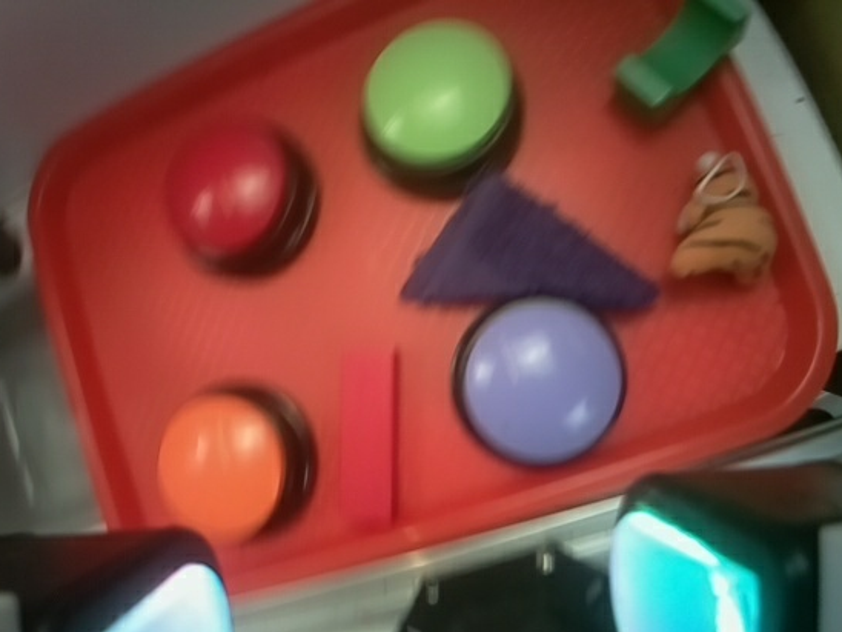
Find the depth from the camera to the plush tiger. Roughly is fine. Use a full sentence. The camera is separated from the plush tiger by 21 centimeters.
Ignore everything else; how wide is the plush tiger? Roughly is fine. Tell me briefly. The width of the plush tiger is 4 centimeters.
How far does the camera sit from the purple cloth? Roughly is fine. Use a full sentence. Relative to the camera, the purple cloth sits at a depth of 25 centimeters.
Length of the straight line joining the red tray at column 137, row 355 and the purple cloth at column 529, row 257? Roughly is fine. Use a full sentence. From the red tray to the purple cloth it is 24 centimeters.
